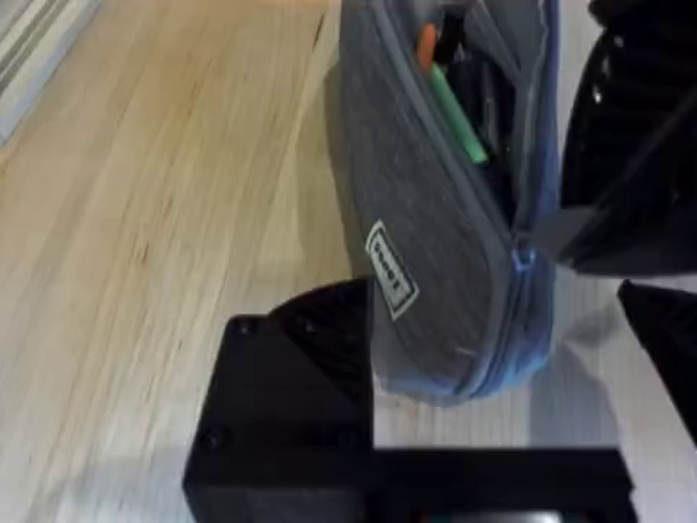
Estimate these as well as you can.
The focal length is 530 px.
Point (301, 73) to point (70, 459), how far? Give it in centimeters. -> 24.1 centimeters
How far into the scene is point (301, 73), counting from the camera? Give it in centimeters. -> 32.9 centimeters
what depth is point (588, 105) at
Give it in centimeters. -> 14.5 centimeters
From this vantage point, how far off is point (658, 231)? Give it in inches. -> 4.6 inches
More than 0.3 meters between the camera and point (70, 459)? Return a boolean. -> False
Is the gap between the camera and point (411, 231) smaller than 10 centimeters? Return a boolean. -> False
